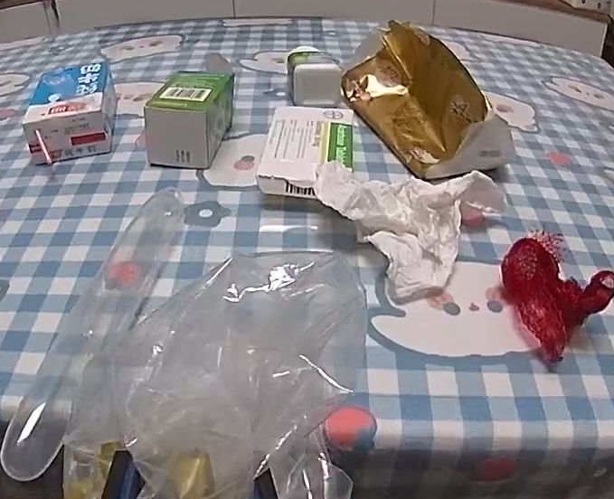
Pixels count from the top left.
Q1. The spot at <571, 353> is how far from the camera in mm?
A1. 279 mm

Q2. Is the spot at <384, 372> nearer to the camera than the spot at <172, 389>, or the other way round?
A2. The spot at <172, 389>

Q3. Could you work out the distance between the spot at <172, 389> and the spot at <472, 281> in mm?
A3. 234 mm

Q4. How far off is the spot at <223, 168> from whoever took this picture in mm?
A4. 401 mm

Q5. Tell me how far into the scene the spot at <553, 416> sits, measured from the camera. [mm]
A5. 247 mm

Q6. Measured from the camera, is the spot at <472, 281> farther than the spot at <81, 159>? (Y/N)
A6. N

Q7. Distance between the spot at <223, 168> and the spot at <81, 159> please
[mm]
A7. 119 mm

